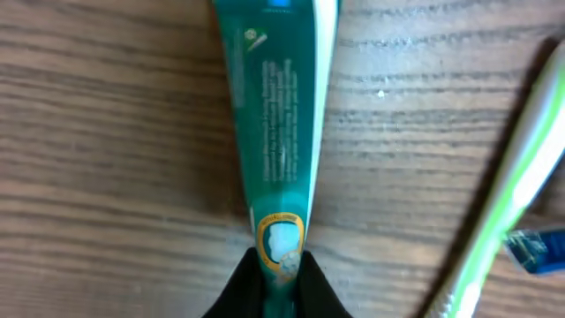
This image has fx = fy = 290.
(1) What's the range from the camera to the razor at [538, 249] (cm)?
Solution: Roughly 9.4 centimetres.
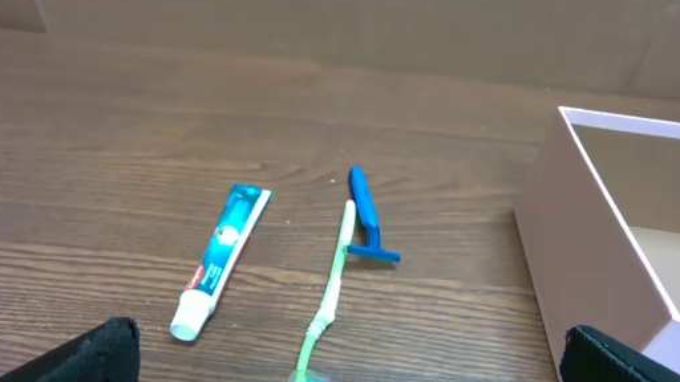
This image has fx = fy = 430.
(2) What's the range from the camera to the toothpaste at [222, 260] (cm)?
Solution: Roughly 28.9 centimetres.
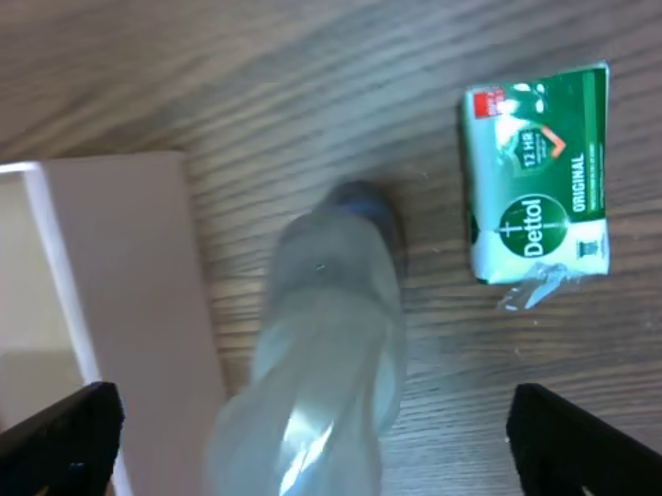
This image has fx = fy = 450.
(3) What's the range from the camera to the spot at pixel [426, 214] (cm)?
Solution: Roughly 23.2 centimetres.
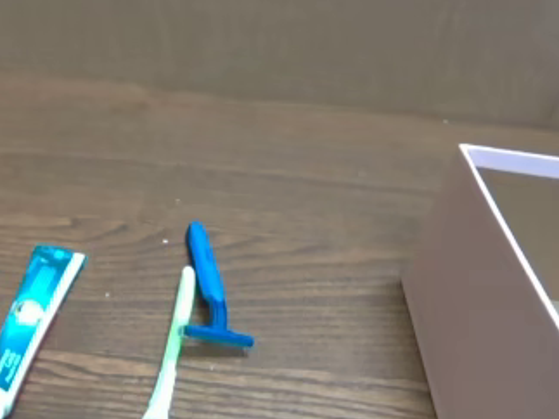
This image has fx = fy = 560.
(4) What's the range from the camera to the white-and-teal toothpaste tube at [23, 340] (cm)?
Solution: Roughly 26.8 centimetres.
